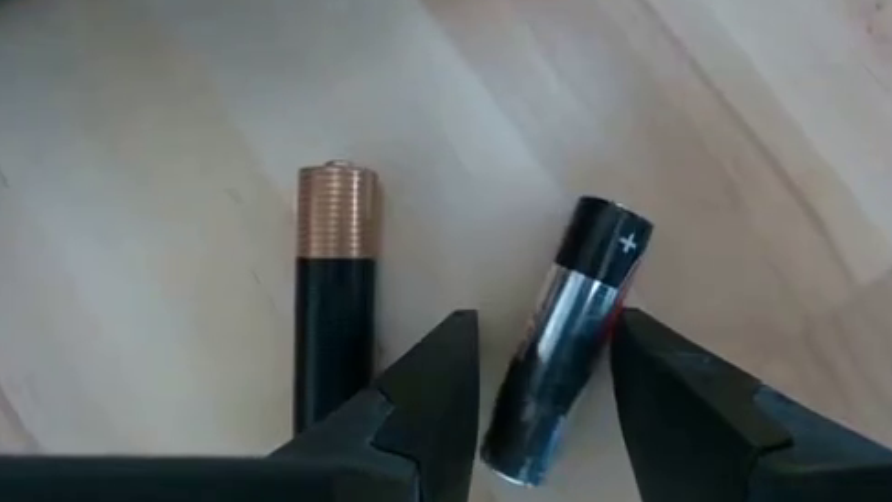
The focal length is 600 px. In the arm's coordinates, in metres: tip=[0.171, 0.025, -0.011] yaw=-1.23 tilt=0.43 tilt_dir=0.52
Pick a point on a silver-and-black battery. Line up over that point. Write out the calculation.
Silver-and-black battery: pixel (576, 277)
Where the gripper would land: (541, 339)
Offset right in the picture ~ 0.006 m
Offset up in the picture ~ 0.011 m
Picture right, in the arm's axes = (cos(yaw), sin(yaw)) = (cos(-1.23), sin(-1.23)) = (0.334, -0.942)
Picture up, in the arm's axes = (-sin(yaw), cos(yaw)) = (0.942, 0.334)
Move = offset right * picture right + offset up * picture up = 0.006 * (0.334, -0.942) + 0.011 * (0.942, 0.334) = (0.012, -0.002) m
Target = tip + move = (0.171, 0.025) + (0.012, -0.002) = (0.183, 0.023) m
Length of the move = sqrt(0.012**2 + (-0.002)**2) = 0.012 m
Lined up to begin with (within 0.02 m)? 0.012 < 0.02, so yes
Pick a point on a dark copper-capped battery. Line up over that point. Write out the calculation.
Dark copper-capped battery: pixel (337, 299)
Where the gripper would land: (541, 339)
Offset right in the picture ~ -0.035 m
Offset up in the picture ~ 0.007 m
Picture right, in the arm's axes = (cos(yaw), sin(yaw)) = (cos(-1.23), sin(-1.23)) = (0.334, -0.942)
Picture up, in the arm's axes = (-sin(yaw), cos(yaw)) = (0.942, 0.334)
Move = offset right * picture right + offset up * picture up = -0.035 * (0.334, -0.942) + 0.007 * (0.942, 0.334) = (-0.005, 0.035) m
Target = tip + move = (0.171, 0.025) + (-0.005, 0.035) = (0.166, 0.060) m
Length of the move = sqrt((-0.005)**2 + 0.035**2) = 0.035 m
Lined up to begin with (within 0.02 m)? 0.035 >= 0.02, so no
